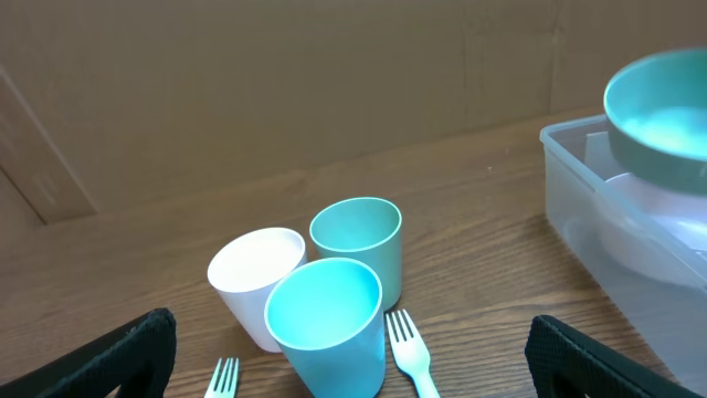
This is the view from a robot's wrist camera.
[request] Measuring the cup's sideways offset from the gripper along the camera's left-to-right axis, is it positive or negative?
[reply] negative
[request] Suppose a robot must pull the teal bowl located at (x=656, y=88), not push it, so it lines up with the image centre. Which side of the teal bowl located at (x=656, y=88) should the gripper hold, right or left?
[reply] left
